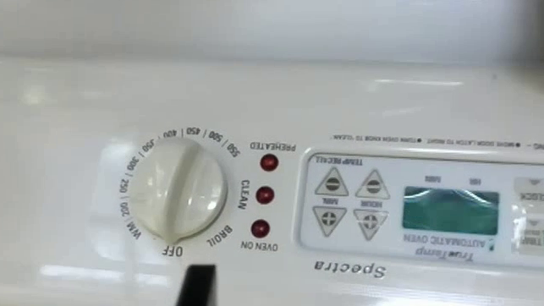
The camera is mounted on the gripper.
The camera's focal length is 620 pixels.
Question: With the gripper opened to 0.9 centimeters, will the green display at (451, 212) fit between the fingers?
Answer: no

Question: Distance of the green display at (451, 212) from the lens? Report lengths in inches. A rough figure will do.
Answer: 12 inches

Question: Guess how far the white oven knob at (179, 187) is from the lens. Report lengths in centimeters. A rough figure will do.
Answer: 30 centimeters

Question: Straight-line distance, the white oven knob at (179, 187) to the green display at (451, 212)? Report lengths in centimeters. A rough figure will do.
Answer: 13 centimeters

